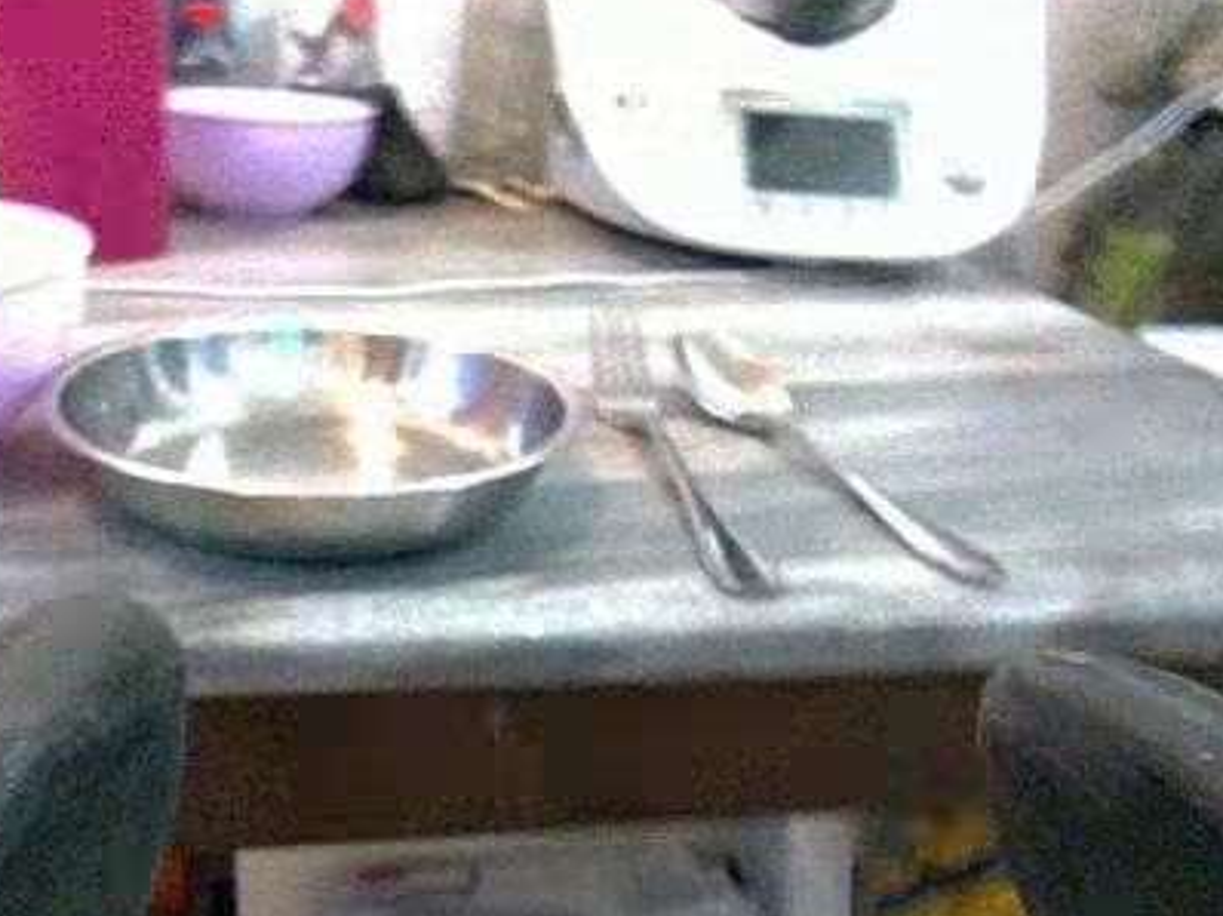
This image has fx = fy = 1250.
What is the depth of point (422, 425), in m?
0.415
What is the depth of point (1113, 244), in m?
0.982
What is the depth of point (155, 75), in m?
0.604
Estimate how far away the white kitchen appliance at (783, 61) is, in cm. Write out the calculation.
True size ≈ 29.2 cm
Edges: (557, 61), (1043, 61)
Size in pixels = 1043 - 557 = 486 px
Depth = focal length · true size / size in pixels = 1250 · 29.2 / 486 = 75.1 cm
